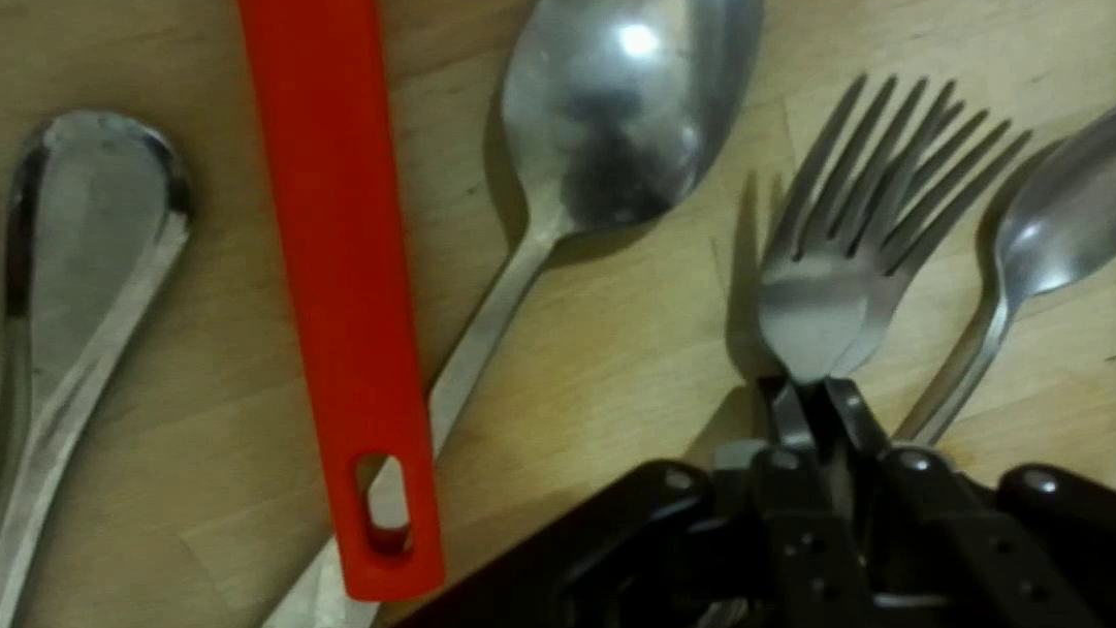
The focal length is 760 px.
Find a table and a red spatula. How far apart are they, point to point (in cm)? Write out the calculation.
Table: at (576, 386), depth ≈ 16.5 cm
Red spatula: at (338, 233), depth ≈ 12.9 cm
Offset in the image plane ≈ 4.6 cm
Depth offset = 16.5 - 12.9 = 3.6 cm
Total distance = √(offset in the image plane² + depth offset²) = √(4.6² + 3.6²) = 5.8 cm
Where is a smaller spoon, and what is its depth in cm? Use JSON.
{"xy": [1104, 200], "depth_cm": 16.3}
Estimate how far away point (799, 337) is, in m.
0.17
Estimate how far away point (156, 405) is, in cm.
14.4
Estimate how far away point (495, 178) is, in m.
0.14
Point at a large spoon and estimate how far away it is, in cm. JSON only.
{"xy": [628, 88], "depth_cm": 13.4}
